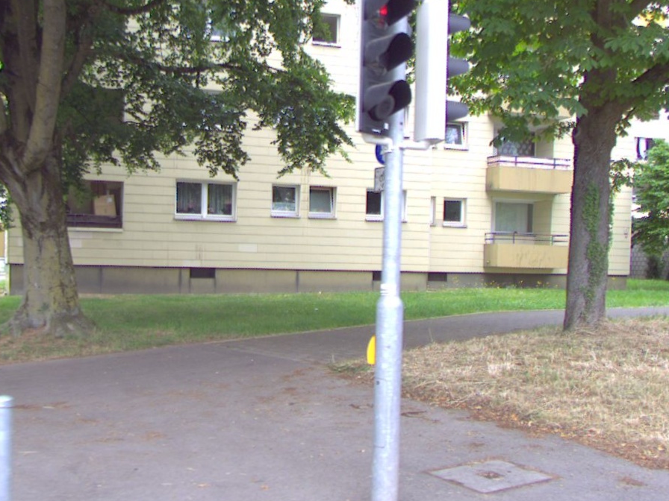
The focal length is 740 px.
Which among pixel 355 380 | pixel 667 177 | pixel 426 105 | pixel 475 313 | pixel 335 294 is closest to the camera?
pixel 426 105

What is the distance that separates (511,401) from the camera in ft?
24.9

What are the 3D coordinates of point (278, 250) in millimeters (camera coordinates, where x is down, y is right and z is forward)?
(16, -1735, 23061)

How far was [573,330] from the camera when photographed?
39.5ft

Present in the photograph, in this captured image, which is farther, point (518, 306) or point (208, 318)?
point (518, 306)

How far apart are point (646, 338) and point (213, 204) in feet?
45.8

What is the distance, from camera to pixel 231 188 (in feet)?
75.4

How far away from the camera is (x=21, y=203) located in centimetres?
1086

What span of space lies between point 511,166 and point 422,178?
408 cm

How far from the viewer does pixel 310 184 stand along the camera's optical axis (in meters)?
23.7

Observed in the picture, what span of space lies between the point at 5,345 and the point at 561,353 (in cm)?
752

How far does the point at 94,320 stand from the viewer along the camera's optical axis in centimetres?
1406

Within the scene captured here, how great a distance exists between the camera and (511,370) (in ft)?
29.1

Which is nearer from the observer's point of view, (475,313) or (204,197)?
(475,313)

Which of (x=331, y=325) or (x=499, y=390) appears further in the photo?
(x=331, y=325)

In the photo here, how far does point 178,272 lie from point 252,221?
2.80 meters

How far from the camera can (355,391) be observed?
26.5 ft

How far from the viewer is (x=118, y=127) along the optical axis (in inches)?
567

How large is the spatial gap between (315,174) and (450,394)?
16.1 meters

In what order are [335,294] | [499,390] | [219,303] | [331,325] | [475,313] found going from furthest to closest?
[335,294] > [219,303] > [475,313] > [331,325] > [499,390]

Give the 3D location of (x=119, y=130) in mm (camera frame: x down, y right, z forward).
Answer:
(-2494, -4564, 15425)

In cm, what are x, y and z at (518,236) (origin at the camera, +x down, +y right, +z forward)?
(-47, 665, 2970)

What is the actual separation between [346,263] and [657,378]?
15945 mm
